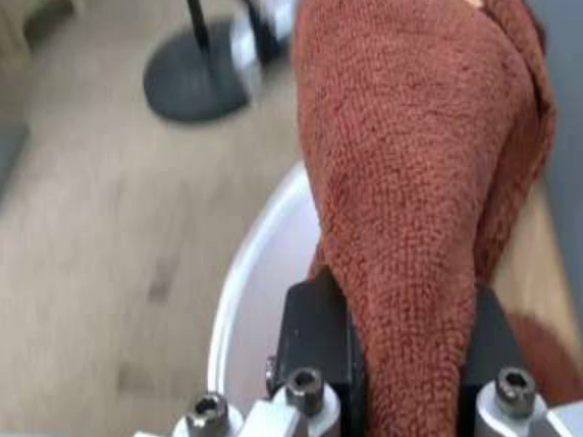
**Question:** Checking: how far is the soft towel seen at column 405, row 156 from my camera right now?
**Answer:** 11.1 cm

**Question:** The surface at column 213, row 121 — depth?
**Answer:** 137.2 cm

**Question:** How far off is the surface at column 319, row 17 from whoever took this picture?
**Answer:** 14.6 cm

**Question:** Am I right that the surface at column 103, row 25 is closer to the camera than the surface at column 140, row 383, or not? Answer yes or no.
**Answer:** no

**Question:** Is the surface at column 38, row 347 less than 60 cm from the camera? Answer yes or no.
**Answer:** no

